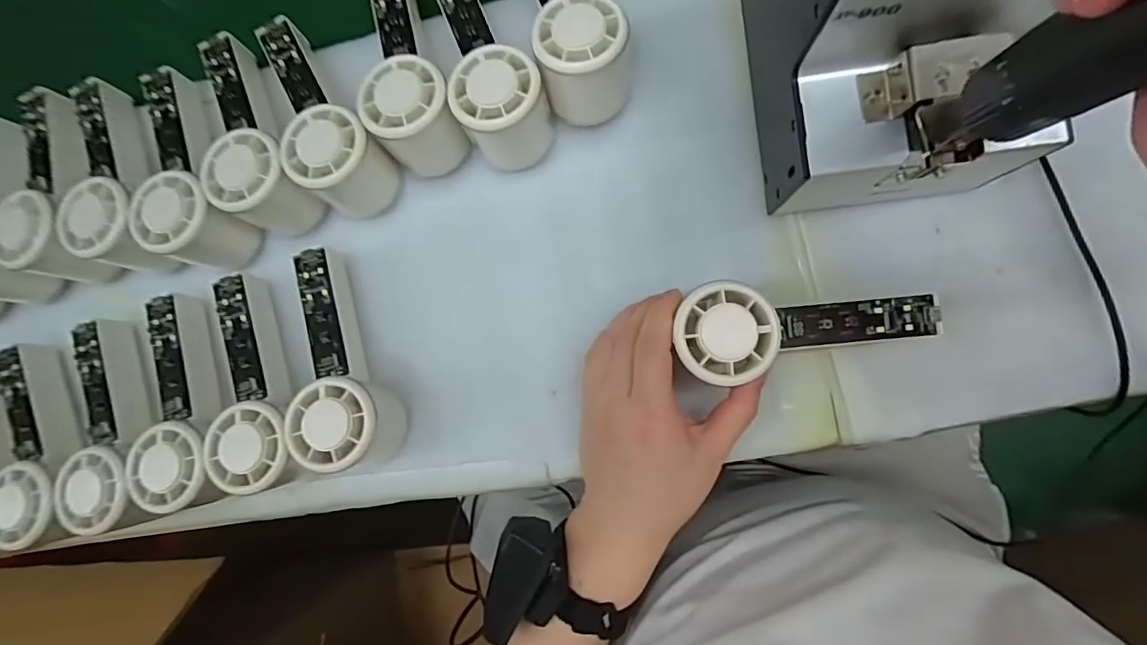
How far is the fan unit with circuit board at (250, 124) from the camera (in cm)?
36.7
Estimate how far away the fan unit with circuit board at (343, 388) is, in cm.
35.8
